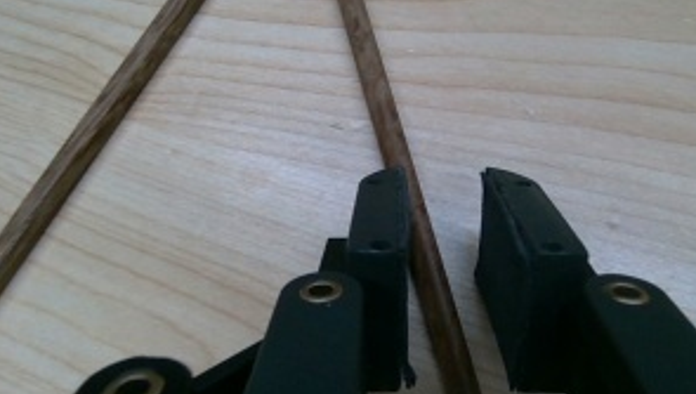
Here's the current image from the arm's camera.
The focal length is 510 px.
Q: Please report how much more distance separates the camera from the spot at (x=515, y=5) than from the spot at (x=97, y=340). Use a full sentence.
A: The spot at (x=515, y=5) is farther from the camera than the spot at (x=97, y=340) by 0.028 m.
Q: Give me the range from the camera to the thin brown wooden stick at pixel (x=376, y=114). Use a full sentence.
A: In this image, the depth of the thin brown wooden stick at pixel (x=376, y=114) is roughly 0.130 m.
Q: Give an estimate of the distance between the spot at (x=298, y=104) and the thin brown wooden stick at pixel (x=376, y=114). Use a full sentence.
A: Going straight from the spot at (x=298, y=104) to the thin brown wooden stick at pixel (x=376, y=114) covers 0.021 m.
Q: Give me the range from the camera to the spot at (x=60, y=215). Use a full sentence.
A: Relative to the camera, the spot at (x=60, y=215) sits at a depth of 0.128 m.
Q: From where this photo was taken, how far away is the spot at (x=34, y=319)? Use a full sentence.
A: The estimated depth of the spot at (x=34, y=319) from the camera is 0.117 m.
Q: What's the distance from my viewpoint to the spot at (x=614, y=22)? Use a full sentence.
A: From where the picture was taken, the spot at (x=614, y=22) is about 0.135 m away.
Q: Give me the depth of the spot at (x=298, y=104). Tell me briefly.
A: The depth of the spot at (x=298, y=104) is 0.134 m.
